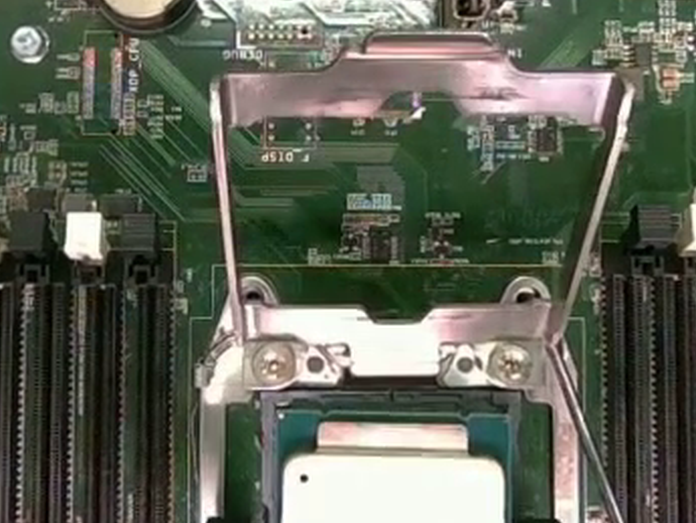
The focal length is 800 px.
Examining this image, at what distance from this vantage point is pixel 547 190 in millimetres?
165

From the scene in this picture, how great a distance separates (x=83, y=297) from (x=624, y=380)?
10.9 cm

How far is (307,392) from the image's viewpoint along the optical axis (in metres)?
0.159

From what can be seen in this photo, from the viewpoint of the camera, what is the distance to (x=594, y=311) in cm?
16.5

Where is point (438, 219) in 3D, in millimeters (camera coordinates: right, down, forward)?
(18, -9, 164)

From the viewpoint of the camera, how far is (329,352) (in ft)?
0.515

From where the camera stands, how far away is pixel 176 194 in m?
0.162

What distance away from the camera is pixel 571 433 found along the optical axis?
163 mm

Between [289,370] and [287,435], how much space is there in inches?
0.50

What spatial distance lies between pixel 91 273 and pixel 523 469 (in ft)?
0.305

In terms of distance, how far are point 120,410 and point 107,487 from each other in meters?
0.015

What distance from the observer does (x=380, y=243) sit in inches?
6.45

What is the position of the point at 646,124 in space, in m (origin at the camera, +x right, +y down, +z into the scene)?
(0.062, -0.029, 0.166)

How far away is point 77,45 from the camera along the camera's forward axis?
16.1 cm

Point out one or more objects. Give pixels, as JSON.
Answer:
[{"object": "cpu cover", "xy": [414, 85]}]
